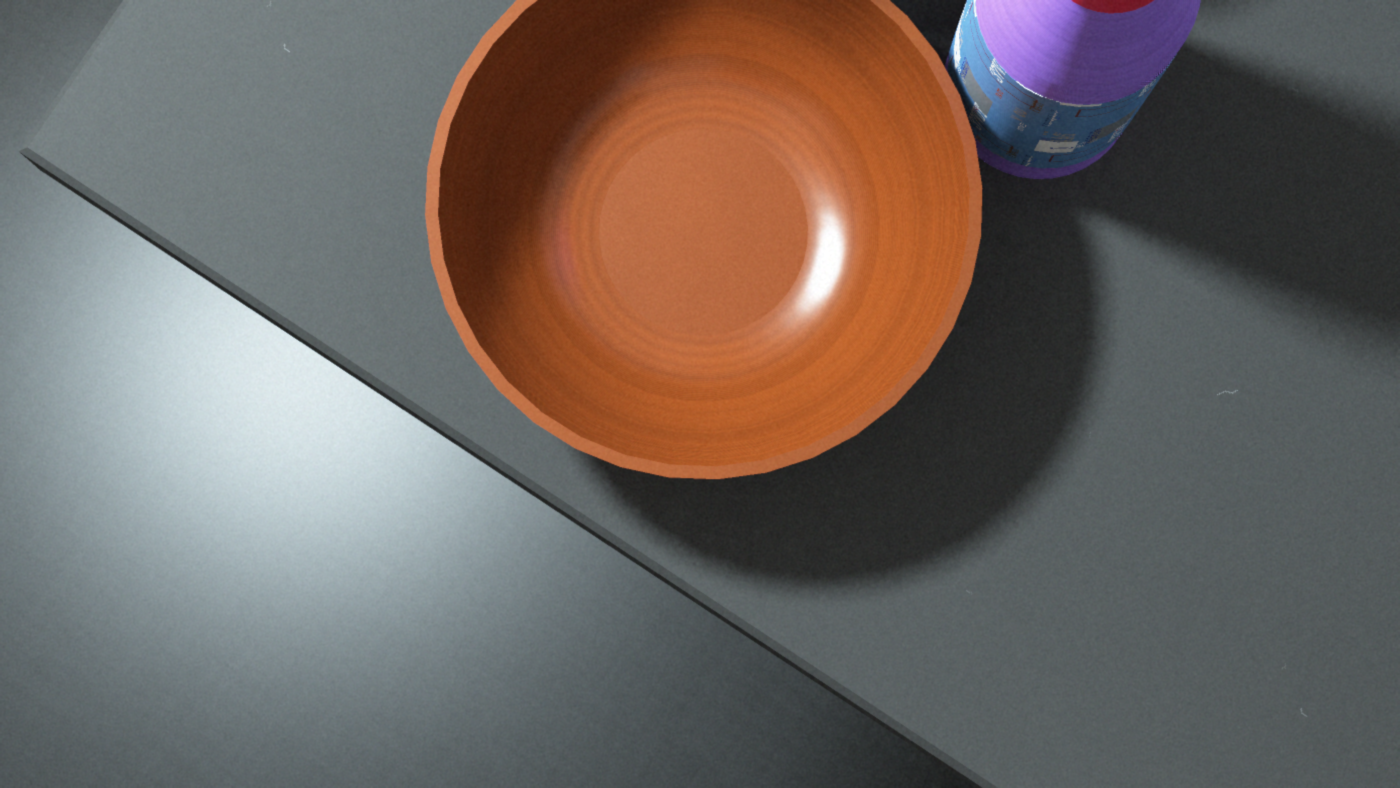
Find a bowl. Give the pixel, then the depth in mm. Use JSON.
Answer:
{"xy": [703, 223], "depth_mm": 779}

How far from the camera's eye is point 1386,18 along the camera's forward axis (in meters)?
0.789

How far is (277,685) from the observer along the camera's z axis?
1.512 m

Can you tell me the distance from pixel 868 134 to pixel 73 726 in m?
0.845

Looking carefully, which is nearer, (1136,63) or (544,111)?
(1136,63)

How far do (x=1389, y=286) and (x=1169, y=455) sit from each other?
7.0cm

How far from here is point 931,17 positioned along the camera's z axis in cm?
78.9

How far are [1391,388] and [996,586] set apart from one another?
110 mm

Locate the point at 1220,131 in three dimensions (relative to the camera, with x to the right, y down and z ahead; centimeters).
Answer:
(13.1, -6.6, 78.6)

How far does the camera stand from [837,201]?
2.555ft

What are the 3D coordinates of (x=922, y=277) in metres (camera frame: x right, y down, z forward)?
(0.054, -0.028, 0.755)

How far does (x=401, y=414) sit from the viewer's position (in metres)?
1.526

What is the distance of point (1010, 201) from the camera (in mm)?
784

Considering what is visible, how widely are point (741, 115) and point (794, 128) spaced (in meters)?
0.014

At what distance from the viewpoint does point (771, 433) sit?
0.750 m

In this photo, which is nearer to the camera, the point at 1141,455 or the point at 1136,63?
the point at 1136,63

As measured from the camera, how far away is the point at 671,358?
774mm
